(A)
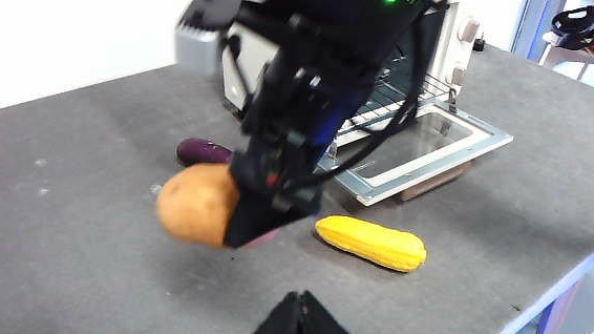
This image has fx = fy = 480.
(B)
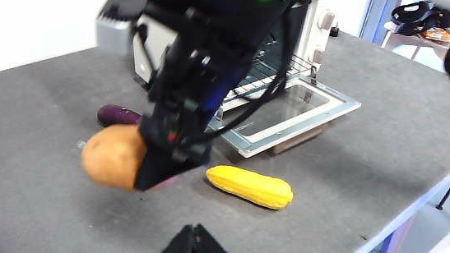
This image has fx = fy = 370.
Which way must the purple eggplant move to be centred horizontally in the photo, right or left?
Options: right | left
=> right
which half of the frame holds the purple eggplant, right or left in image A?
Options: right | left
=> left
